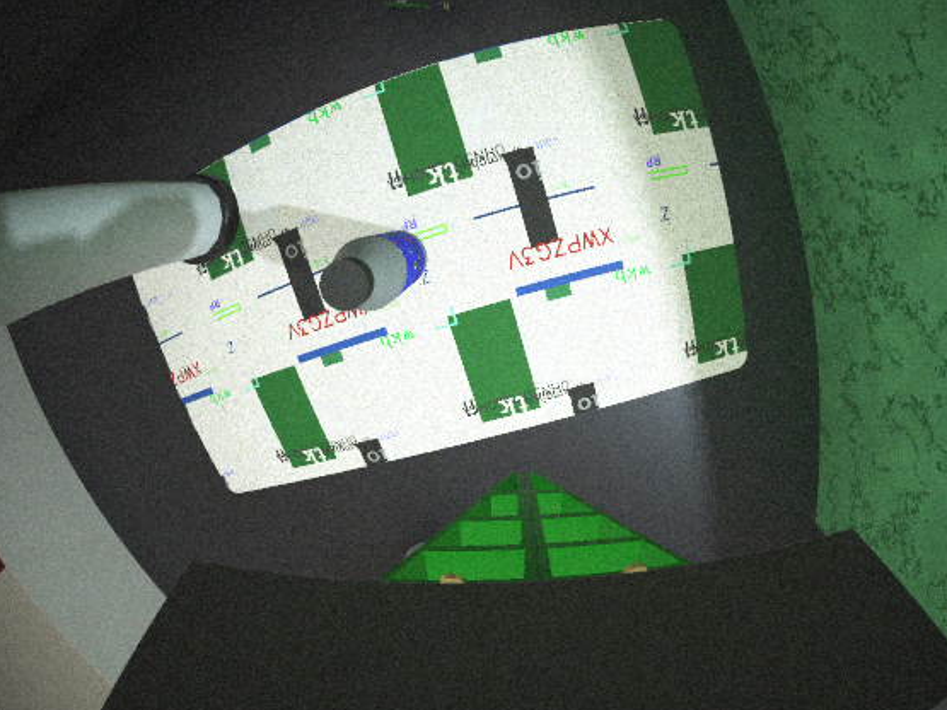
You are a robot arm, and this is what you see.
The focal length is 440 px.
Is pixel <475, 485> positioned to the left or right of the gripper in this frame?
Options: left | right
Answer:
left
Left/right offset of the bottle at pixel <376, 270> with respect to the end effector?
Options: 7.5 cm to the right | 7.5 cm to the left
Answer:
7.5 cm to the left
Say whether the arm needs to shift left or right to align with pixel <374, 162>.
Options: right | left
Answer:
left
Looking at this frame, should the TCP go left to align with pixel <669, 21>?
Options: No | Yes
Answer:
No
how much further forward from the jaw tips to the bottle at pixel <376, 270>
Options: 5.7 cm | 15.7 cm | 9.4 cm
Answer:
15.7 cm
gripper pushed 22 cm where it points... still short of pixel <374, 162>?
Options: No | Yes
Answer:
Yes
